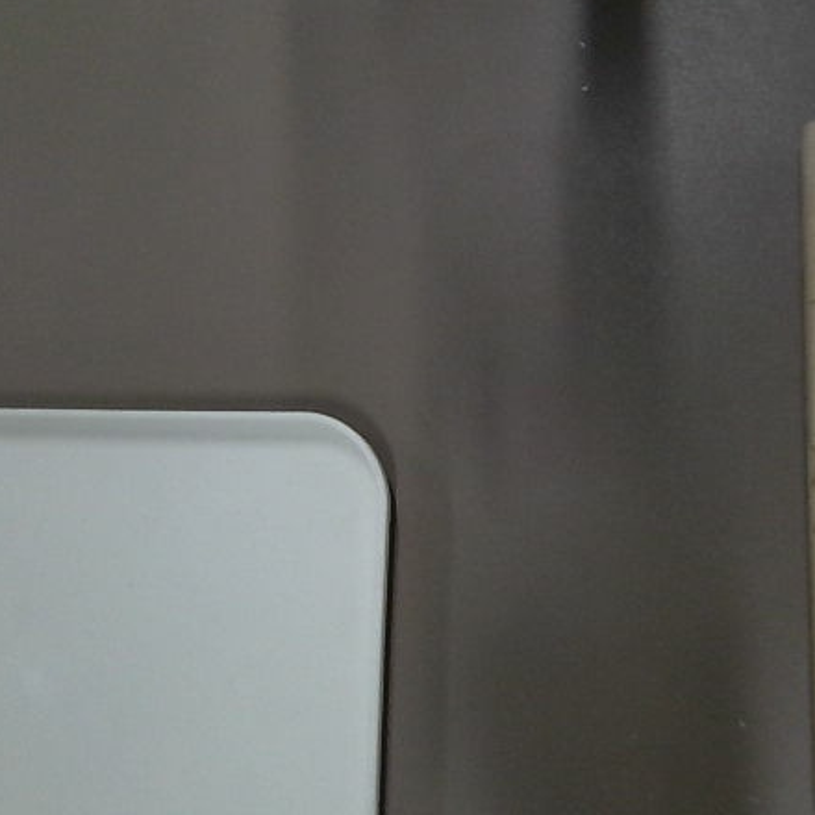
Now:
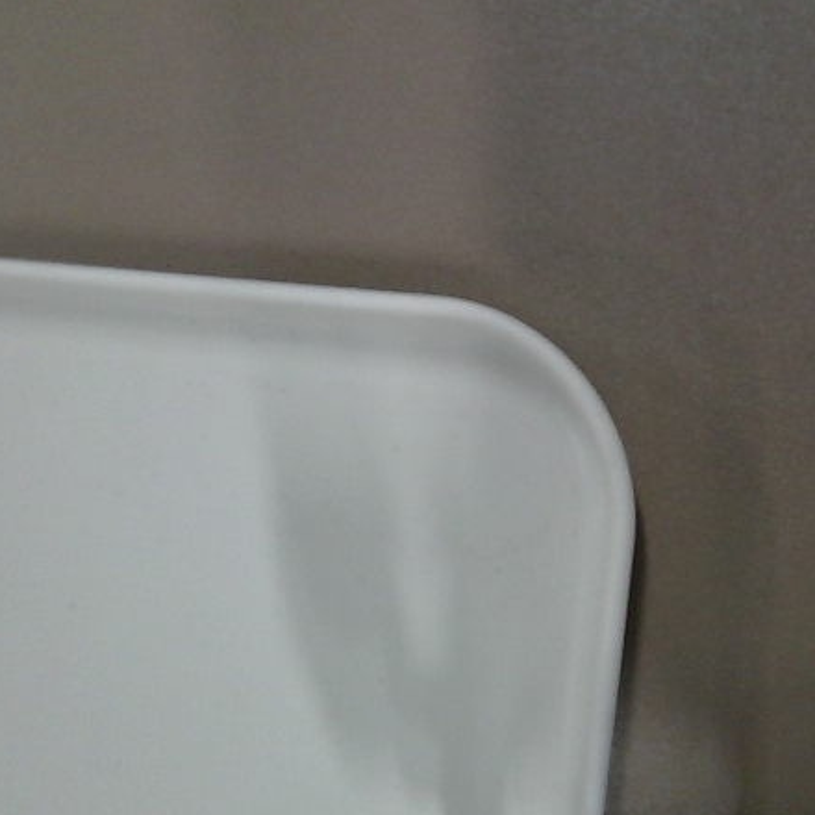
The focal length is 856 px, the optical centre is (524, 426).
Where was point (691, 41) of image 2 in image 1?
[499, 339]
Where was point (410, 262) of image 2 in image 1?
[370, 417]
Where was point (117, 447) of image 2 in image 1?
[216, 494]
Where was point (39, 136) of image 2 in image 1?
[195, 340]
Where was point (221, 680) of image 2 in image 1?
[254, 613]
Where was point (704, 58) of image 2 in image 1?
[503, 346]
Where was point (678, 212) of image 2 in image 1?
[489, 407]
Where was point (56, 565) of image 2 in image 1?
[174, 552]
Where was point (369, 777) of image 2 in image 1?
[324, 663]
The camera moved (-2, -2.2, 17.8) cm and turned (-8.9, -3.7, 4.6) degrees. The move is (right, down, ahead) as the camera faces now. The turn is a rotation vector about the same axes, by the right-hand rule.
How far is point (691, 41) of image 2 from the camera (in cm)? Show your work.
Match in image 1: (499, 339)
Lens distortion: small
Without the rotation = (499, 339) rotated by (8.9, 3.7, -4.6) degrees = (542, 202)
Parallax in y = 202 − 41 = 161 px
Pixels from centre = 202 − 426 = -224 px
Depth = (focal length × move down − pixels from centre × move ahead) ÷ parallax = (856 × (-2.2) − (-224) × 17.8) ÷ 161 = (-1883.2 − (-3987.2)) ÷ 161 = 2104 ÷ 161 = 13.1 cm
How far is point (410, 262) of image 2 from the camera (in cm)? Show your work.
Match in image 1: (370, 417)
Lens distortion: small
Without the rotation = (370, 417) rotated by (8.9, 3.7, -4.6) degrees = (419, 294)
Parallax in y = 294 − 262 = 32 px
Pixels from centre = 294 − 426 = -132 px
Depth = (focal length × move down − pixels from centre × move ahead) ÷ parallax = (856 × (-2.2) − (-132) × 17.8) ÷ 32 = (-1883.2 − (-2349.6)) ÷ 32 = 466.4 ÷ 32 = 14.6 cm
